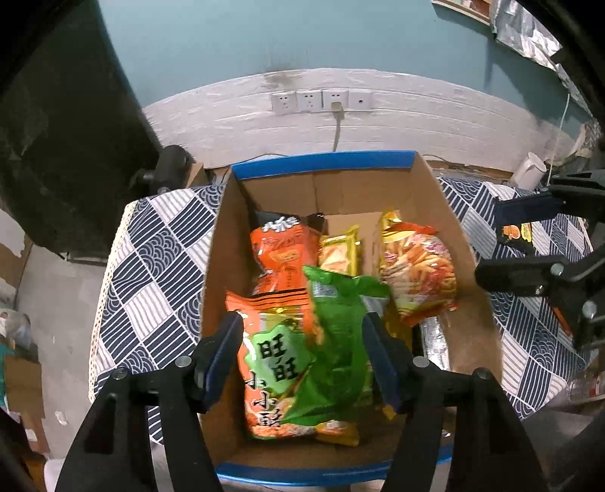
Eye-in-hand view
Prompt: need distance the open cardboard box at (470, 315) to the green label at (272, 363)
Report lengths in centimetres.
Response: 17.8 centimetres.

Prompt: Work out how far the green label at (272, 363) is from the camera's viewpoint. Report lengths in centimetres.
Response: 17.3 centimetres.

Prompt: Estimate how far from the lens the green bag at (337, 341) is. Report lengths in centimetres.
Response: 14.8 centimetres.

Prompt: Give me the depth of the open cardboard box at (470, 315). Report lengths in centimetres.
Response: 16.1 centimetres.

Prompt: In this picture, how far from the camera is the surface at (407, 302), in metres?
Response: 0.167 metres.

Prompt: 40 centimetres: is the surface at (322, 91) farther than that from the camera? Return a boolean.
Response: True

